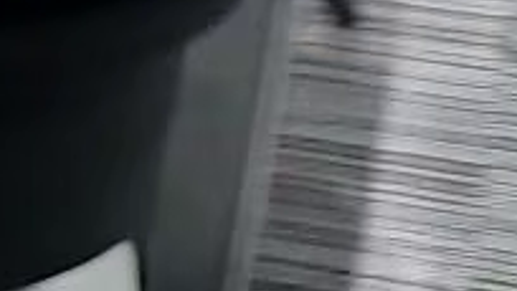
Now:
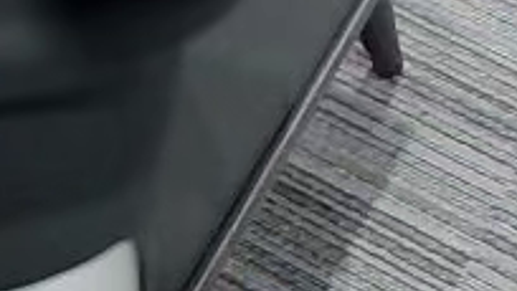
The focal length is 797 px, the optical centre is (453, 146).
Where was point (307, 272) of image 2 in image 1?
[340, 228]
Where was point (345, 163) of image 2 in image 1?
[340, 118]
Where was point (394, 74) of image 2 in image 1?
[354, 20]
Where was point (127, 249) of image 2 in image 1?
on the gripper
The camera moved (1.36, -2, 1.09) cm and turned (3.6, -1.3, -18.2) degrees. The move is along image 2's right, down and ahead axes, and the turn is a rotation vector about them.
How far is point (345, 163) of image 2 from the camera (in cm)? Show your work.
Same point in image 1: (340, 118)
Lens distortion: small
Without the rotation = (340, 118) rotated by (-3.6, 1.3, 18.2) degrees = (365, 136)
Disparity in y = 136 - 163 = -27 px
Pixels from centre = 136 - 146 = -10 px
Depth = (focal length * move down - pixels from centre * move ahead) / disparity = (797 * (-2) - (-10) * 1.09) / (-27) = (-1594 - (-10.9)) / (-27) = -1583.1 / (-27) = 58.6 cm
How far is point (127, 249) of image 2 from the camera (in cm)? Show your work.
Same point in image 1: it moves with the camera, so can't triangulate
Depth by eye ~ 7.5 cm
